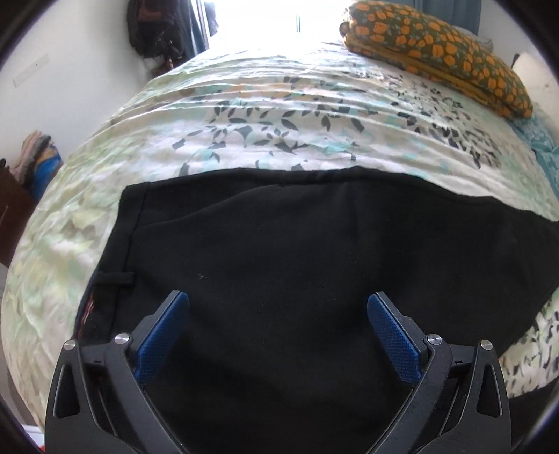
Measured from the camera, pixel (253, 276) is 13.3 cm away.
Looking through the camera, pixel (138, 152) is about 25.7 cm away.
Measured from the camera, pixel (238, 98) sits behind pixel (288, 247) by 16.9 cm.
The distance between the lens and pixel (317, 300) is 12.5 cm.
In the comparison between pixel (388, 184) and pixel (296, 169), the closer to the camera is pixel (388, 184).
